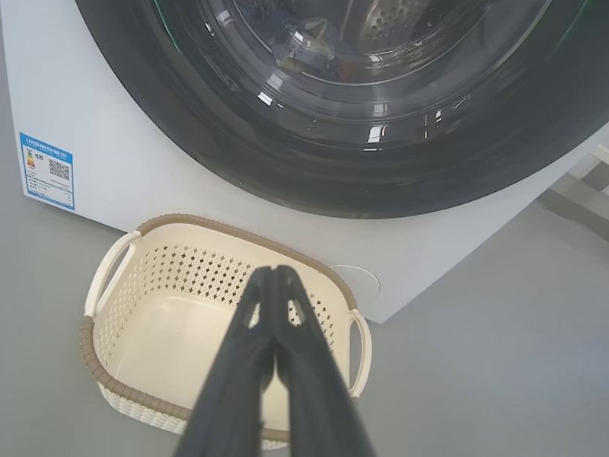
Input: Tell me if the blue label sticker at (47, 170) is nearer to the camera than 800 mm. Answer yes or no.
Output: Yes.
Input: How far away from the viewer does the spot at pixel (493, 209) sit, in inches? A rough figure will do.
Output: 17 in.
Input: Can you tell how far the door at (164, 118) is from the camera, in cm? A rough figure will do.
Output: 34 cm.
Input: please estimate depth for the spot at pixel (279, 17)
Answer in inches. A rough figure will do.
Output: 13 in.
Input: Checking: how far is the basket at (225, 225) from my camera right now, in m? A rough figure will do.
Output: 0.45 m.
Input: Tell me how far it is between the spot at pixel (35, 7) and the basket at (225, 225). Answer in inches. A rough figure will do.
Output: 11 in.
